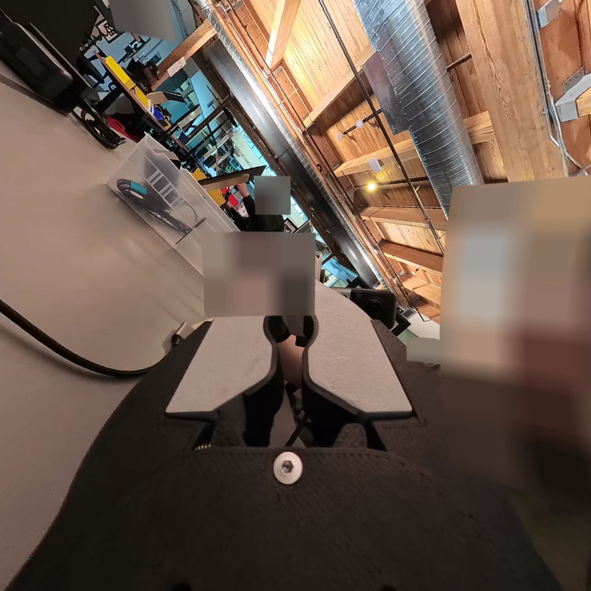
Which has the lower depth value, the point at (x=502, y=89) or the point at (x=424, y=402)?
the point at (x=424, y=402)
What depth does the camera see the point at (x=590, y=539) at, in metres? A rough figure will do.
0.2 m
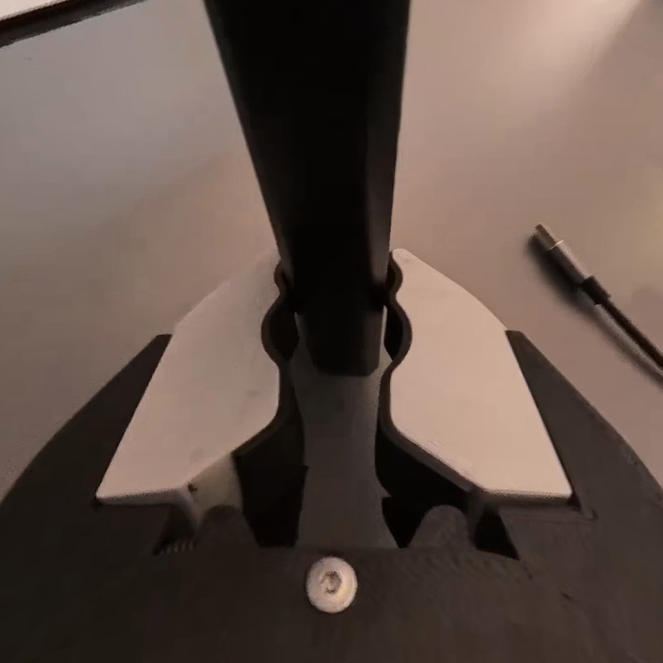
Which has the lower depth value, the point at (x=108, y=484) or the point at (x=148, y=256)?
the point at (x=108, y=484)
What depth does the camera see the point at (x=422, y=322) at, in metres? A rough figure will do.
0.1 m
